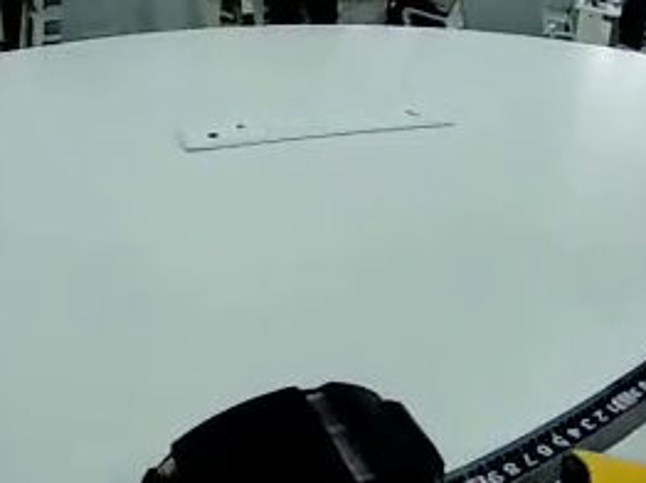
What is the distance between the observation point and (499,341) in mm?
265

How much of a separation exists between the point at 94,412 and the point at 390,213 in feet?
0.808

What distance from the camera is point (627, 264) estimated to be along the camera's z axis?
0.341 meters

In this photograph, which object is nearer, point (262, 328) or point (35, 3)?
point (262, 328)

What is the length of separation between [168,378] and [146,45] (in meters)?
0.758

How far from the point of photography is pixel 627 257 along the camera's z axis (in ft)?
1.146

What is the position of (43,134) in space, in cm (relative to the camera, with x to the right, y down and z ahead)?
(-27.9, -10.7, 45.9)

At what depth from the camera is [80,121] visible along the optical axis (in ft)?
1.610

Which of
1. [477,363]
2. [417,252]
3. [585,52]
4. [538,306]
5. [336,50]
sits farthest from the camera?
[585,52]

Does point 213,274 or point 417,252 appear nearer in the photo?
point 213,274

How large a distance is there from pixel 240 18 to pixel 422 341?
3469 millimetres

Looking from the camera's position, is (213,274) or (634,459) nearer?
(634,459)

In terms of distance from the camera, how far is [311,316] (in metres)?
0.272

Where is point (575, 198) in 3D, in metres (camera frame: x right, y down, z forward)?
(0.228, -0.037, 0.428)

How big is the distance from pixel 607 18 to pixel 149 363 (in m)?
5.314

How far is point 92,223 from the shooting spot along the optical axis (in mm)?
329

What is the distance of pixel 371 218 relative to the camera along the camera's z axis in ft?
1.196

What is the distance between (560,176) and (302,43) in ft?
1.871

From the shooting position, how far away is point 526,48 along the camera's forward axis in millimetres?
1127

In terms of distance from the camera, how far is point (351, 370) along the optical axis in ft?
0.792

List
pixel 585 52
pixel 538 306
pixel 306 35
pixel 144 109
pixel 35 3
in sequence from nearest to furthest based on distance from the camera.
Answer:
1. pixel 538 306
2. pixel 144 109
3. pixel 306 35
4. pixel 585 52
5. pixel 35 3

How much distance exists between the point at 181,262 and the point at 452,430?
0.594 ft

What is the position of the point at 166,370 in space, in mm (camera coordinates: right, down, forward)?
(-72, 61, 229)
